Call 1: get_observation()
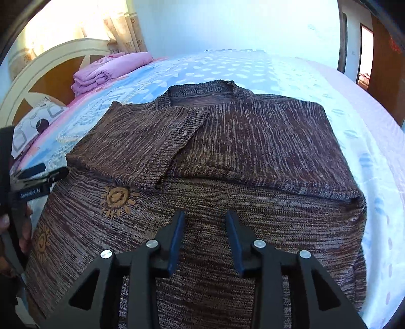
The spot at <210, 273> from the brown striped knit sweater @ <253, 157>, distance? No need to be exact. 11 centimetres
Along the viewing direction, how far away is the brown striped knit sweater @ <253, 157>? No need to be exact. 15 centimetres
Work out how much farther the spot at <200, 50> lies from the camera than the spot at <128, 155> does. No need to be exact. 140 centimetres
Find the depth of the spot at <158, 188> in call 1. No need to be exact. 14 centimetres
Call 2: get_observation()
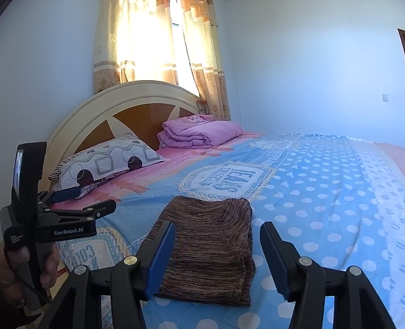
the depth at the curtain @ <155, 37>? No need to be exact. 124 centimetres
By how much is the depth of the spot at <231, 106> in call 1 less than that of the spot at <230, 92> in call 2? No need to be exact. 201 centimetres
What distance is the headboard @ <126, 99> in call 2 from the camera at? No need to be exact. 111 centimetres
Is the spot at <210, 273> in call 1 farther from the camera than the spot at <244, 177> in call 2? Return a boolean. false
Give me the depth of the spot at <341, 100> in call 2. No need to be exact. 160 centimetres
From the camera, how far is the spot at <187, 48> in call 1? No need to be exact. 158 centimetres
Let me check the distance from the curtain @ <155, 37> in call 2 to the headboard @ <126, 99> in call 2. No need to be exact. 67 centimetres
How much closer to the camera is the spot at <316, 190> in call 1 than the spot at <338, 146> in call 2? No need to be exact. 77 centimetres
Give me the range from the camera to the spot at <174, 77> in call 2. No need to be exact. 145 centimetres
